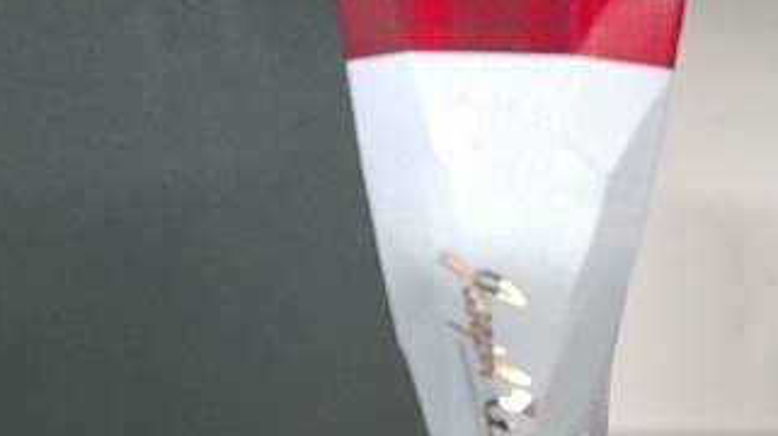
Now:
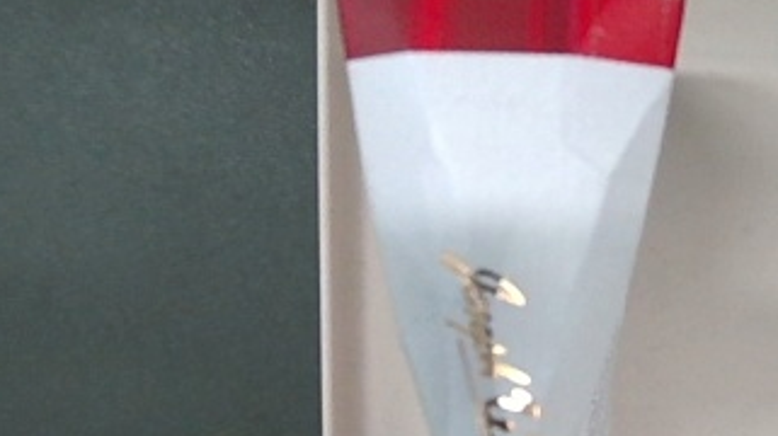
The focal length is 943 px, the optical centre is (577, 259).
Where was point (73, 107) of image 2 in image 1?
[339, 53]
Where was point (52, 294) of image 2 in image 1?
[325, 158]
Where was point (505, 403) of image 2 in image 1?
moved
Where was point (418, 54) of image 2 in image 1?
moved
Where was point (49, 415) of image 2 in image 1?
[322, 227]
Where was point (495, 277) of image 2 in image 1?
moved
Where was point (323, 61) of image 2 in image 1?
hidden
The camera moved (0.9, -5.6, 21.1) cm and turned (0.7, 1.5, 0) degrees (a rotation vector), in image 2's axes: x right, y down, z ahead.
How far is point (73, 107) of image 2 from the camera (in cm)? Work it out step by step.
Match in image 1: (339, 53)
Lens distortion: small
With the camera's turn undone = (339, 53) rotated by (-0.7, -1.5, 0) degrees = (313, 64)
Shift in x = 313 − 73 = 240 px
Pixels from centre = 313 − 577 = -264 px
Depth = (focal length × move right − pixels from centre × move ahead) ÷ shift = (943 × 0.9 − (-264) × 21.1) ÷ 240 = (848.7 − (-5570.4)) ÷ 240 = 6419.1 ÷ 240 = 26.7 cm
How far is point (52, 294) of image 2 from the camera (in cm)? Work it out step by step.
Match in image 1: (325, 158)
Lens distortion: small
With the camera's turn undone = (325, 158) rotated by (-0.7, -1.5, 0) degrees = (299, 169)
Shift in x = 299 − 52 = 247 px
Pixels from centre = 299 − 577 = -278 px
Depth = (focal length × move right − pixels from centre × move ahead) ÷ shift = (943 × 0.9 − (-278) × 21.1) ÷ 247 = (848.7 − (-5865.8)) ÷ 247 = 6714.5 ÷ 247 = 27.2 cm
